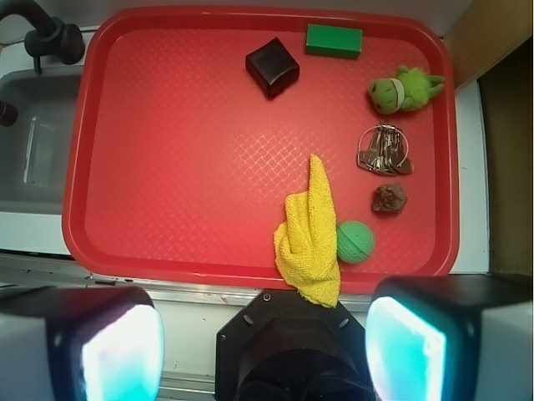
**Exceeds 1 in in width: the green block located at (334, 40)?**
Yes

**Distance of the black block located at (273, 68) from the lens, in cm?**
The black block located at (273, 68) sits about 31.0 cm away.

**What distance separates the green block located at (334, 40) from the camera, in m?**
Estimated at 0.319 m.

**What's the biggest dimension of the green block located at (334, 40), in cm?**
It's about 6.8 cm long.

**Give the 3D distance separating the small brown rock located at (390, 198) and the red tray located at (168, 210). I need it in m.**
Looks like 0.248 m.

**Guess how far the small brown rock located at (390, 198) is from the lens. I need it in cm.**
The camera is 29.6 cm from the small brown rock located at (390, 198).

